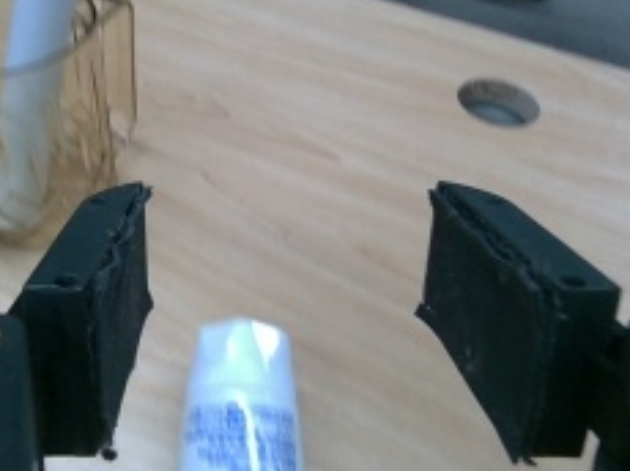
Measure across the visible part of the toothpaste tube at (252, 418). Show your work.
Actual size ≈ 3.6 cm
Endpoints: (184, 418), (297, 418)
Apparent size = 297 - 184 = 113 px
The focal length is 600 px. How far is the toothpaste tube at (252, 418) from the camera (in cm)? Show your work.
Depth = focal length × actual size / apparent size = 600 × 3.6 / 113 = 19.1 cm
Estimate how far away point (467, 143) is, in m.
0.342
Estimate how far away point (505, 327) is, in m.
0.078
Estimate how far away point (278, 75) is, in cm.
38.6
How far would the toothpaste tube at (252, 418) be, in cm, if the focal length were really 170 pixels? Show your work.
Depth = focal length × actual size / apparent size = 170 × 3.6 / 113 = 5.4 cm
